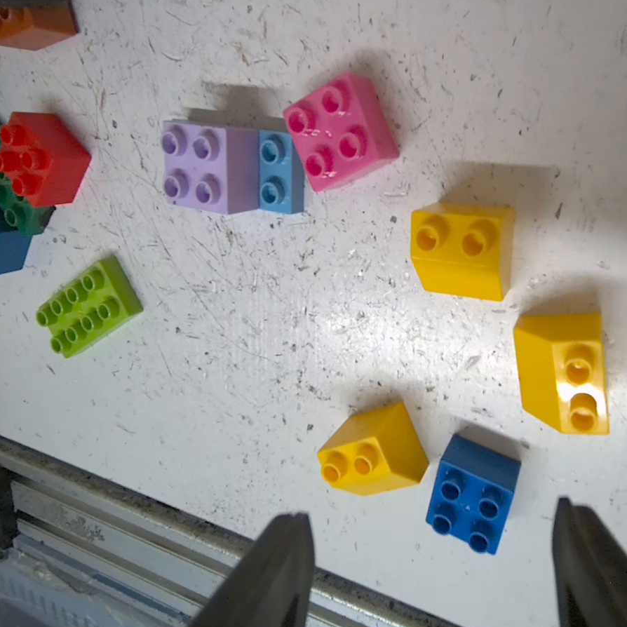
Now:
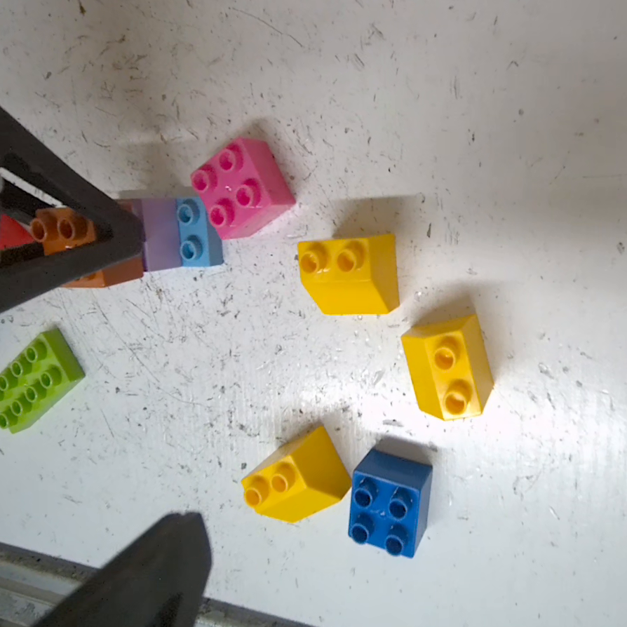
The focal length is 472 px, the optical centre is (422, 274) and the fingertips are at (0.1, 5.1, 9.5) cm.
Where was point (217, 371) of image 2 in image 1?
[288, 327]
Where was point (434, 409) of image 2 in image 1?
[548, 416]
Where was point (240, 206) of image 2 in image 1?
[342, 157]
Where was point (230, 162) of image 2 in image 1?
[335, 103]
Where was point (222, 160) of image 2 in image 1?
[325, 100]
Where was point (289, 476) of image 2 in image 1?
[373, 459]
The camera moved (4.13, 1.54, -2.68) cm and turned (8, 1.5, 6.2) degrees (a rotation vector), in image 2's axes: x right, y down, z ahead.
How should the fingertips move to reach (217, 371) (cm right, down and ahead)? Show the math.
Match in image 1: (288, 327)
Lens distortion: small
Without the rotation = (288, 327) rotated by (-8, -1.5, -6.2) degrees = (281, 411)
Disparity in x = 281 - 217 = 64 px
Pixels from centre = 281 - 422 = -141 px
Depth = (focal length · move right - pixels from centre · move ahead) / disparity = (472 · 4.13 - (-141) · (-2.68)) / 64 = (1949.36 - 377.88) / 64 = 1571.48 / 64 = 24.6 cm
Right of the camera ≈ -10.7 cm
Down from the camera ≈ 4.7 cm
From the fingertips = (right, down, depth) - fingertips = (-10.7, 4.7, 24.6) - (0.1, 5.1, 9.5) = (-10.8, -0.4, 15.1) cm
Between the fingers? no
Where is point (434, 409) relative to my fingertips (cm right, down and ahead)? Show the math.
Match in image 1: (548, 416)
Lens distortion: small
Without the rotation = (548, 416) rotated by (-8, -1.5, -6.2) degrees = (560, 475)
Disparity in x = 560 - 434 = 126 px
Pixels from centre = 560 - 422 = 138 px
Depth = (focal length · move right - pixels from centre · move ahead) / disparity = (472 · 4.13 - 138 · (-2.68)) / 126 = (1949.36 - (-369.84)) / 126 = 2319.2 / 126 = 18.4 cm
Right of the camera ≈ 0.5 cm
Down from the camera ≈ 4.9 cm
From the fingertips = (right, down, depth) - fingertips = (0.5, 4.9, 18.4) - (0.1, 5.1, 9.5) = (0.4, -0.2, 8.9) cm
Between the fingers? no
